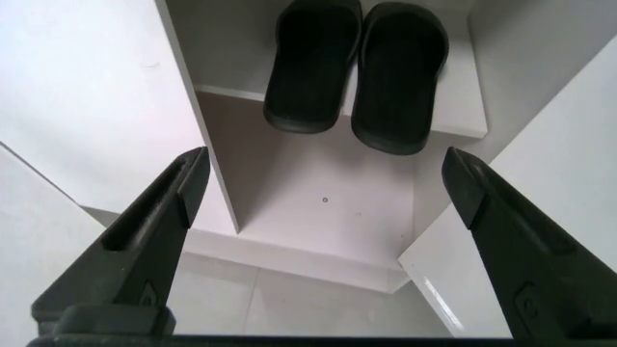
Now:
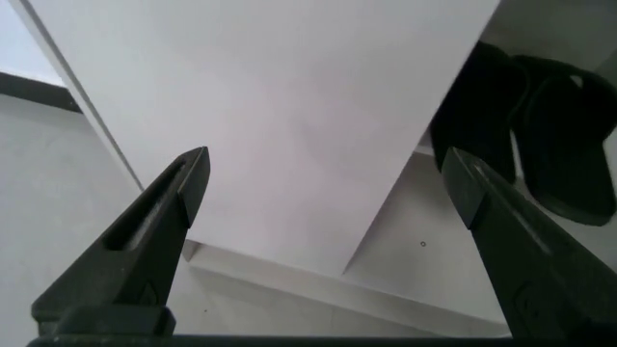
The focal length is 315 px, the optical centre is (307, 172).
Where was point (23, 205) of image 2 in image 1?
out of view
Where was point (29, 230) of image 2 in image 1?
out of view
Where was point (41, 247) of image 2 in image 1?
out of view
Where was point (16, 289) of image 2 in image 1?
out of view
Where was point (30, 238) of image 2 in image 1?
out of view
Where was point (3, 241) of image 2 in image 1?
out of view
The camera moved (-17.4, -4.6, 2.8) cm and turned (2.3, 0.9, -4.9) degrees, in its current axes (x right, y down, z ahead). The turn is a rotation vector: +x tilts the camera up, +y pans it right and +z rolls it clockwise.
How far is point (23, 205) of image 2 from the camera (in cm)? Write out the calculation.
In image 1: out of view, so can't triangulate
Depth ≈ 70.8 cm
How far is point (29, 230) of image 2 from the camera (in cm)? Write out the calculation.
In image 1: out of view, so can't triangulate
Depth ≈ 67.0 cm
